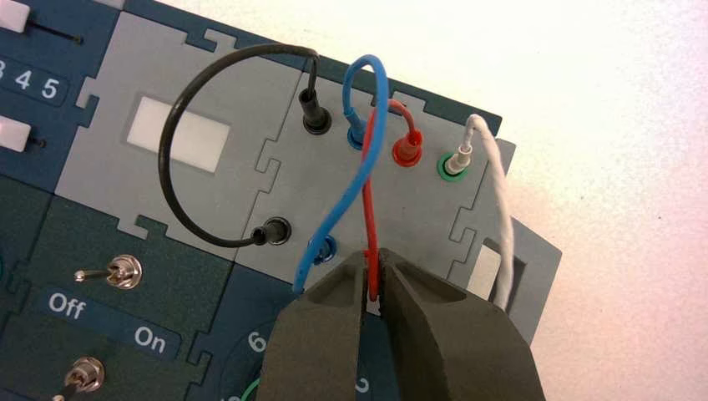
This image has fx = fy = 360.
Q1. Estimate the distance from the camera to point x=185, y=292. [centimetres] Round it. Digits only.
A1. 17

Q2. Which has the larger distance to the camera, point x=149, y=336 or point x=632, y=337?
A2. point x=632, y=337

Q3. Depth to point x=679, y=252, please. [centimetres] Round it. Digits only.
A3. 25

Q4. I need to know which is nearer the camera, point x=492, y=195 or point x=604, y=29.
A4. point x=492, y=195

Q5. Is the gap between the camera and point x=250, y=230 smaller than 10 centimetres?
A5. no

